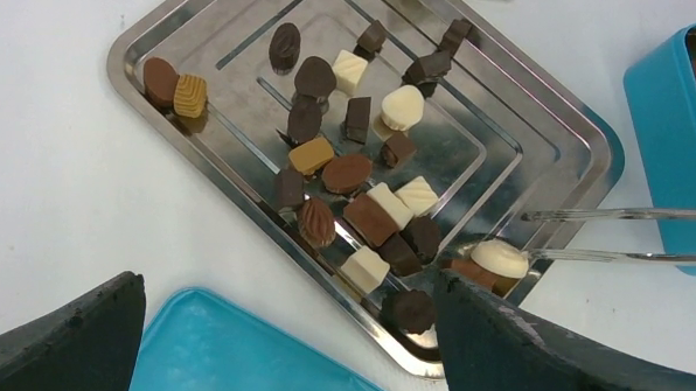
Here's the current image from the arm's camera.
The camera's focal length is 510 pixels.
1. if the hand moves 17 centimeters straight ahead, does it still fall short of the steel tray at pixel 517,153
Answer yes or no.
yes
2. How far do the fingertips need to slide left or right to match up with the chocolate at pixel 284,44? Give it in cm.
left: 0.4 centimeters
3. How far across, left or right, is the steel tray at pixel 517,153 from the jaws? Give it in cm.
right: 18.0 centimeters
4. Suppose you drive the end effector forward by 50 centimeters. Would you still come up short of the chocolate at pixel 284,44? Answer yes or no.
no
